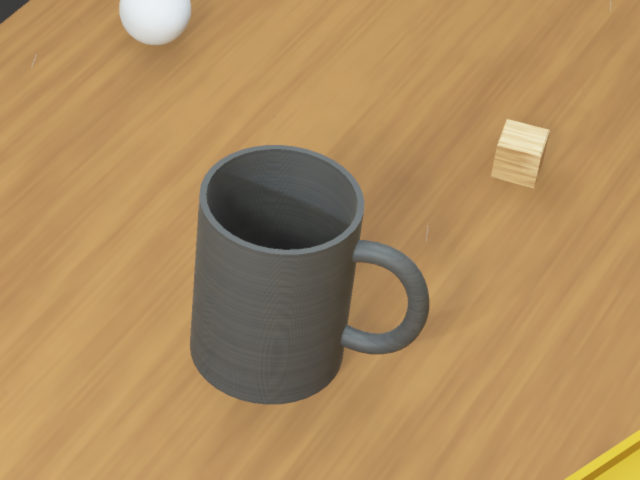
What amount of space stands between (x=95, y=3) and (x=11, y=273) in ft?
0.74

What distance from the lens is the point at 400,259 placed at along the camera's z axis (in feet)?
2.73

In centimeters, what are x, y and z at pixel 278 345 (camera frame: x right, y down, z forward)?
(-1.8, 4.7, 84.6)

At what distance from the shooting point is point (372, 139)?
102.0cm

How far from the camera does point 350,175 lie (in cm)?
85.0

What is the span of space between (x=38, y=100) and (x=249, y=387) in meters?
0.24

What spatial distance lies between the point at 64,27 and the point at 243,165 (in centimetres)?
25.1

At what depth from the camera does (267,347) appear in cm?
84.7

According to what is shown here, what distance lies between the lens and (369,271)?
3.096 feet

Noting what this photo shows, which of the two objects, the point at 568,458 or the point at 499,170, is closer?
the point at 568,458

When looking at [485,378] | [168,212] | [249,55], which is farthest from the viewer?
[249,55]

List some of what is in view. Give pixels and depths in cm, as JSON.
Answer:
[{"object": "cube", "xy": [520, 153], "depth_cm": 98.9}]

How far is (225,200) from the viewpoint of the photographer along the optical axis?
0.87m

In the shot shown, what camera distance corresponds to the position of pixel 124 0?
1044 mm

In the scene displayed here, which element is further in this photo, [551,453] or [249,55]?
[249,55]

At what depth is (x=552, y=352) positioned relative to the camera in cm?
91.4

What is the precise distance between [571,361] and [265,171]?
176 mm

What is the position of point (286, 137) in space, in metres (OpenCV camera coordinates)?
(-0.018, -0.055, 1.015)
